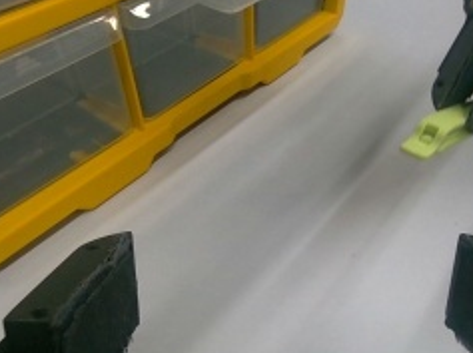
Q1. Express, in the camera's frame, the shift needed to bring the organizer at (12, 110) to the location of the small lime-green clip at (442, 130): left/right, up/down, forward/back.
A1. Right: 202 mm / down: 20 mm / back: 41 mm.

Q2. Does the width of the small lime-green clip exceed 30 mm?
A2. No.

